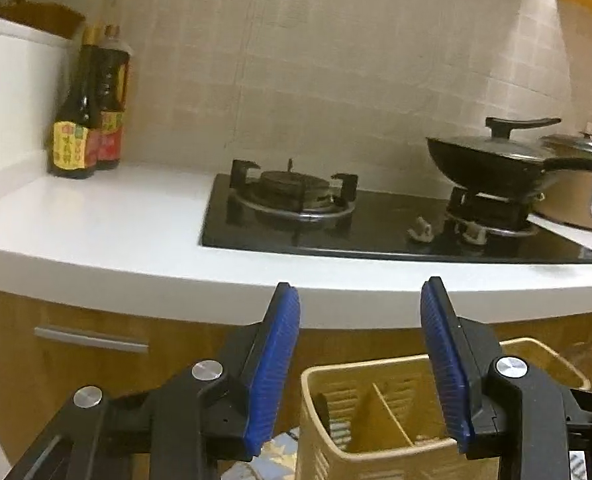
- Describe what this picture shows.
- A kitchen scene with a black gas stove, a covered pan and two sauce bottles on a white counter, with a tan plastic basket between blue-padded gripper fingers in front.
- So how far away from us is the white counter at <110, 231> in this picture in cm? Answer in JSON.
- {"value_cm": 47.4}
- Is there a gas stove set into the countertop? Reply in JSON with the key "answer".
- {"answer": "yes"}
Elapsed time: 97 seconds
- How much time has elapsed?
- 97 seconds have elapsed.
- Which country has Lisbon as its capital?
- Portugal
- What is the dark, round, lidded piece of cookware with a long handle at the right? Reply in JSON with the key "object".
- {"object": "wok"}
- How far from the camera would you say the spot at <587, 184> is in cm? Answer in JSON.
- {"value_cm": 84.4}
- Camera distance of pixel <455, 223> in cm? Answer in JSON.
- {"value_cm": 72.0}
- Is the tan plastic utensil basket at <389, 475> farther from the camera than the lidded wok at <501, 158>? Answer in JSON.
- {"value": false}
